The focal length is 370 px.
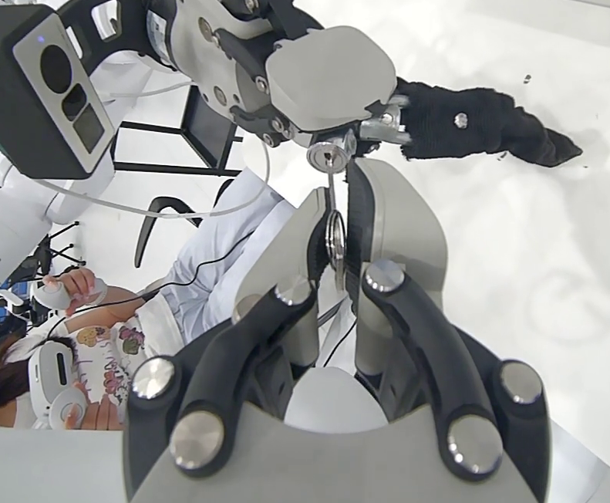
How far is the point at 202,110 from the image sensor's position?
1.252 metres

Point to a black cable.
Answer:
[484, 131]

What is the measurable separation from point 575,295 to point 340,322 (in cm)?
62.9

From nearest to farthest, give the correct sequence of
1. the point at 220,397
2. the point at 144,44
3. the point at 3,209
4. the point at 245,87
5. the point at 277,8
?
the point at 220,397, the point at 277,8, the point at 245,87, the point at 144,44, the point at 3,209

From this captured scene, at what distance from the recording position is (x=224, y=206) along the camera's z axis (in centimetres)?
90.8

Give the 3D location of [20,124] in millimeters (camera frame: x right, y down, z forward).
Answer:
(-114, -50, 149)

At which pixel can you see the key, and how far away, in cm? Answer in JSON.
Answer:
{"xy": [333, 237], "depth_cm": 11.2}

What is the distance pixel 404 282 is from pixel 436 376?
0.066 feet

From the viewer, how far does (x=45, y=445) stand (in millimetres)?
340

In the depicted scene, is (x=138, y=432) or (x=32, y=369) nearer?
(x=138, y=432)

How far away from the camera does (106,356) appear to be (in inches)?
34.85

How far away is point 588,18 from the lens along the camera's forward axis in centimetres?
27.8

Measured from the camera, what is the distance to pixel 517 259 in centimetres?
36.6

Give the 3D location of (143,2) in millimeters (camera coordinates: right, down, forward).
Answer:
(-94, -140, 197)

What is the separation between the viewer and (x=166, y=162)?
8.226 feet

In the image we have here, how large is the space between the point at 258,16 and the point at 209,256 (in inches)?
32.08

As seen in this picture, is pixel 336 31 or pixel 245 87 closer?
pixel 336 31

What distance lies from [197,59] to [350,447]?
203mm

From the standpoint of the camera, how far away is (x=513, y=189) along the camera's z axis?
1.176ft
